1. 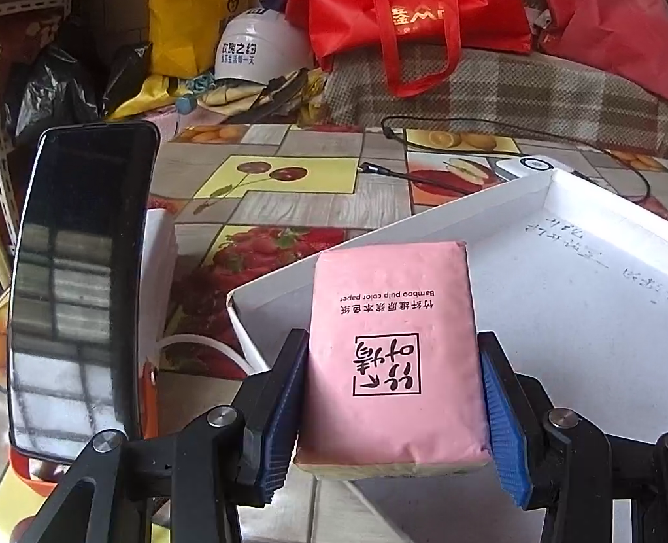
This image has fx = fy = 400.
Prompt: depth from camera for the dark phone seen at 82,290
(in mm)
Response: 152 millimetres

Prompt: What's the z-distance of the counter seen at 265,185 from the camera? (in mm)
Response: 395 millimetres

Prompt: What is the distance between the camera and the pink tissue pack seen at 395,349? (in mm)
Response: 101 millimetres

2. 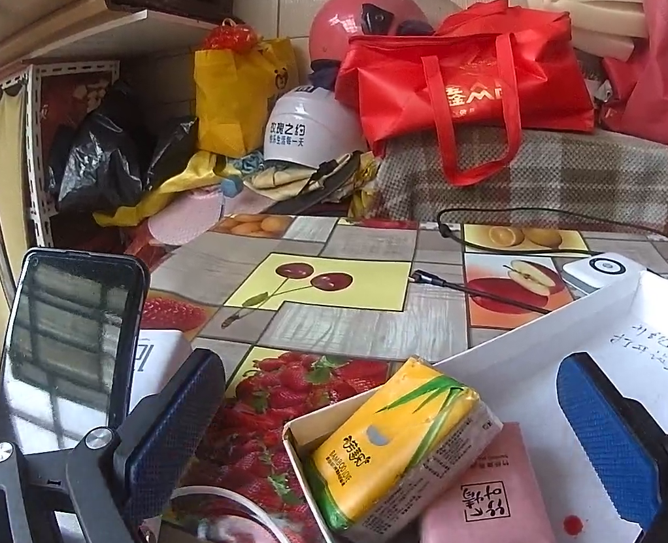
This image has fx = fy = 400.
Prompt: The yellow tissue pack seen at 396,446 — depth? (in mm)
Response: 136 millimetres

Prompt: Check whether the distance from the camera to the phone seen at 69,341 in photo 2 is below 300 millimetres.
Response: yep

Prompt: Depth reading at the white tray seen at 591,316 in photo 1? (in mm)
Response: 216 millimetres

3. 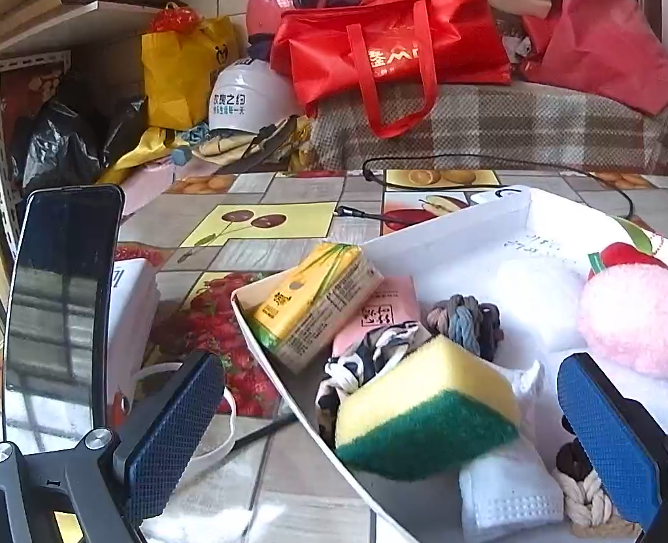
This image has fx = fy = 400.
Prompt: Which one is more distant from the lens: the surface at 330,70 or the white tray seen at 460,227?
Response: the surface at 330,70

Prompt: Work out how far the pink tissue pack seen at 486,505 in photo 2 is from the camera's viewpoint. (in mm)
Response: 127 millimetres

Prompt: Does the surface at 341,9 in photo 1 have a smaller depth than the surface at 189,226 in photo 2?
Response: yep

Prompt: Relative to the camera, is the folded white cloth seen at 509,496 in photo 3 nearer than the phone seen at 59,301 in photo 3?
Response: yep

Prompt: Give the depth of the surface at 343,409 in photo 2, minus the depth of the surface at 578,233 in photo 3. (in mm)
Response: -138 millimetres

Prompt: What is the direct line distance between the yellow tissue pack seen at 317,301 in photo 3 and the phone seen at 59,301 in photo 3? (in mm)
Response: 141 millimetres

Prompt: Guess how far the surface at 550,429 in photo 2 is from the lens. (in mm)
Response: 187 millimetres

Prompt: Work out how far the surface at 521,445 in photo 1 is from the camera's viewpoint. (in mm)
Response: 67 millimetres

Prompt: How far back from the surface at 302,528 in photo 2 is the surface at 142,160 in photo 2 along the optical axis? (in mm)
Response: 618 millimetres

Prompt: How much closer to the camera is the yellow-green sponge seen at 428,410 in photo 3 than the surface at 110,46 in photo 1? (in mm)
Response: 746 millimetres

